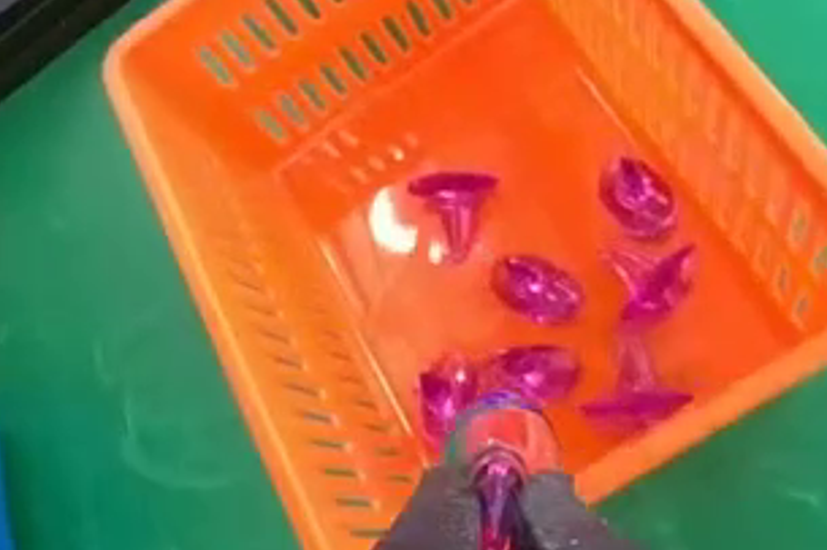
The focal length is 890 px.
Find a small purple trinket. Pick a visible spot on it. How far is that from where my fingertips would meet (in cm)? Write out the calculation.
Where the fingertips would meet: at (514, 526), depth ≈ 10.9 cm
Small purple trinket: at (538, 291), depth ≈ 21.4 cm
Ahead = object depth − fingertip depth = 21.4 − 10.9 = 10.5 cm
Right of the fingertips ≈ 1.6 cm
Down from the fingertips ≈ -3.9 cm
Total distance = √(ahead² + right² + down²) = √(10.5² + 1.6² + (-3.9)²) = 11.3 cm
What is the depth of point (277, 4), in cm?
21.4
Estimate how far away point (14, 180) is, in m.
0.296
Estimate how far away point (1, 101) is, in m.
0.308
